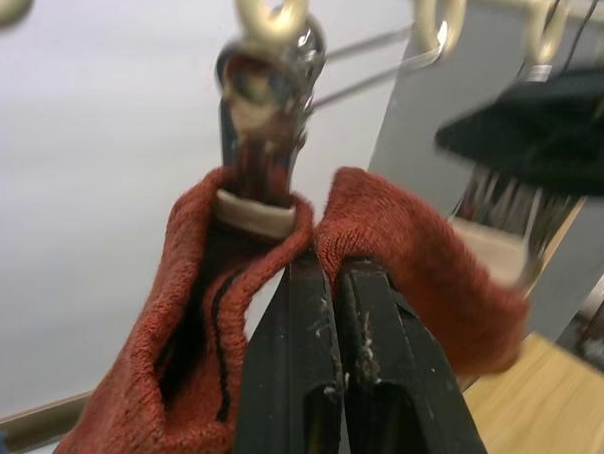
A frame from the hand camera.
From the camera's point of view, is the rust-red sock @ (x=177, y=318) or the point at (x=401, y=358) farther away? the rust-red sock @ (x=177, y=318)
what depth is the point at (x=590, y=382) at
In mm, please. 381 millimeters
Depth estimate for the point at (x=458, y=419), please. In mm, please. 57 millimeters
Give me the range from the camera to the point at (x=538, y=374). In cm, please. 37.9 centimeters
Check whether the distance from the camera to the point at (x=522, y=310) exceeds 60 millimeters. yep
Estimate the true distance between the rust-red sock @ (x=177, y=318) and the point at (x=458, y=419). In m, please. 0.059 meters
